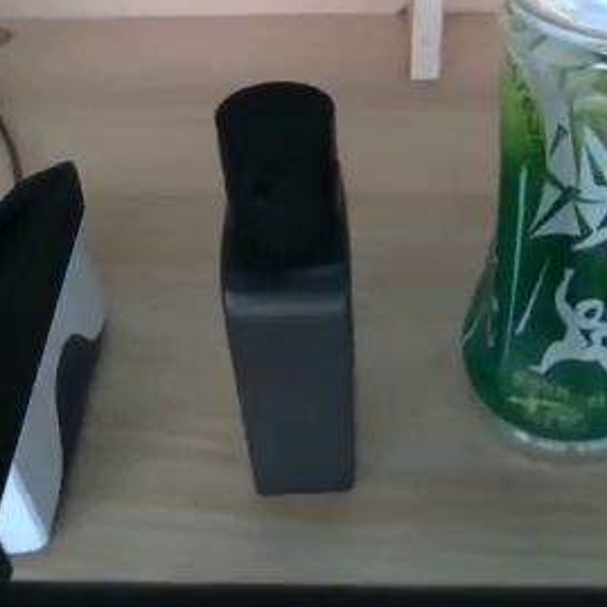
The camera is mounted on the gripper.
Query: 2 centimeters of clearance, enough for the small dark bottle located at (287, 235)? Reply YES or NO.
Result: NO
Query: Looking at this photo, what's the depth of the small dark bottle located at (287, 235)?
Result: 19.4 centimeters
